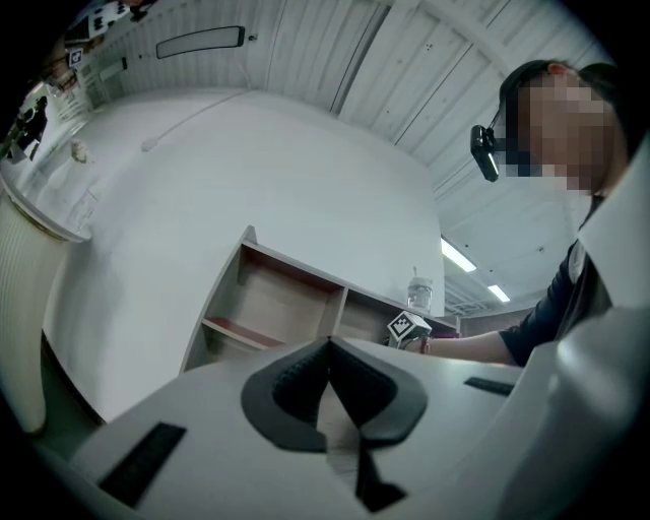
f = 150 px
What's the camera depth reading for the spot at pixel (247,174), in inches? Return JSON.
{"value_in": 23.4}
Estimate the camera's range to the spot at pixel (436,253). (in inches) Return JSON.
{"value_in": 32.3}
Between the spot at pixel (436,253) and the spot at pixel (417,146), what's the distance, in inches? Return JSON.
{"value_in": 47.5}
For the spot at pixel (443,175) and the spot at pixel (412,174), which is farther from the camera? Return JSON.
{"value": "spot at pixel (443,175)"}
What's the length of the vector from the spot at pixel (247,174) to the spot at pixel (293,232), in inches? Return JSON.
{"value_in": 14.4}
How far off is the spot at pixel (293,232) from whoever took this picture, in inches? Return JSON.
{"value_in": 22.3}
